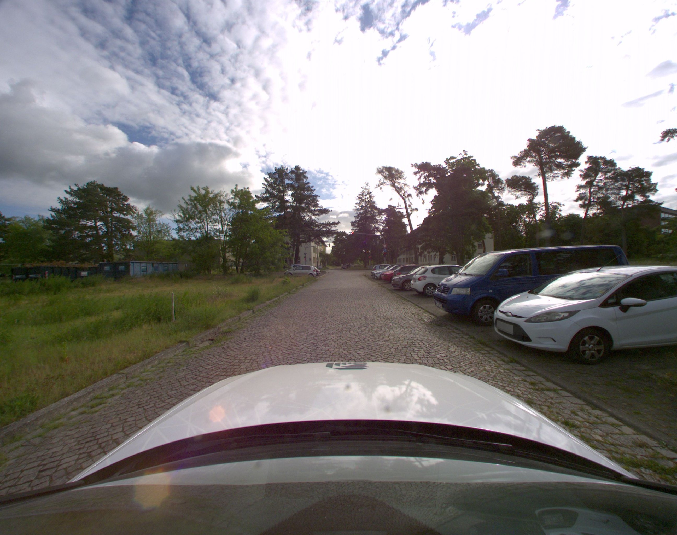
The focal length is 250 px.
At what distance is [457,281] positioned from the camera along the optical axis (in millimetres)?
6819

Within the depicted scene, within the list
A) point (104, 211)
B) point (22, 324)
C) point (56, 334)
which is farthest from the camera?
point (104, 211)

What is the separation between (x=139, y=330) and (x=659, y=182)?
69616 mm

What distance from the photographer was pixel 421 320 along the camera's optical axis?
721 cm

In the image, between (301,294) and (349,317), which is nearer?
(349,317)

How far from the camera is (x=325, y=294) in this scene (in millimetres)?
13011

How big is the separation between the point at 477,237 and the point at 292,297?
35.4 metres

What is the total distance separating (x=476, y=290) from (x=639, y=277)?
2.75 metres

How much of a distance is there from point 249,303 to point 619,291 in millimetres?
10123

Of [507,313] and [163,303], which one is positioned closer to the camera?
[507,313]

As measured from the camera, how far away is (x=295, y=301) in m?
11.0

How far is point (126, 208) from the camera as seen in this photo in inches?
2255

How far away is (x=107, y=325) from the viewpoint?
5.46 m

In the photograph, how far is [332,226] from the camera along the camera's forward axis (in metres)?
52.3

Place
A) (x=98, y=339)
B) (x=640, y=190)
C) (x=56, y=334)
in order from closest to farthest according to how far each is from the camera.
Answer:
(x=98, y=339) < (x=56, y=334) < (x=640, y=190)

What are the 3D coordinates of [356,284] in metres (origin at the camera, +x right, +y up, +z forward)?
(0.96, -1.38, 18.99)

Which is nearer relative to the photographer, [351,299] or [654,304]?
[654,304]

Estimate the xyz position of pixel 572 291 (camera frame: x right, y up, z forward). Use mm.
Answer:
(4262, -469, 4701)

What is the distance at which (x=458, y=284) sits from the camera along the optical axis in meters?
6.68

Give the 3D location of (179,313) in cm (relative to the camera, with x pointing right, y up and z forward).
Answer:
(-469, -133, 723)

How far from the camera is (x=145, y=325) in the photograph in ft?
19.3

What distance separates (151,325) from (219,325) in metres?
1.47

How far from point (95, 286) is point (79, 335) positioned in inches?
622
